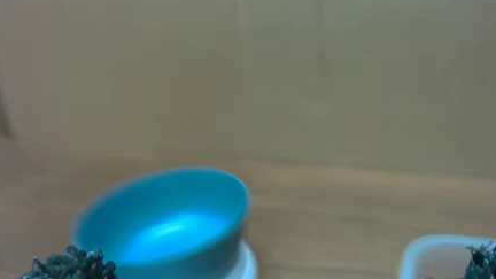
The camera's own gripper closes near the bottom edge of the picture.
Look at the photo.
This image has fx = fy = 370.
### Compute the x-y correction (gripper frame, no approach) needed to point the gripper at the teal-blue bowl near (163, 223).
left by 0.146 m and down by 0.204 m

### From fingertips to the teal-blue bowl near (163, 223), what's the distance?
0.377 m

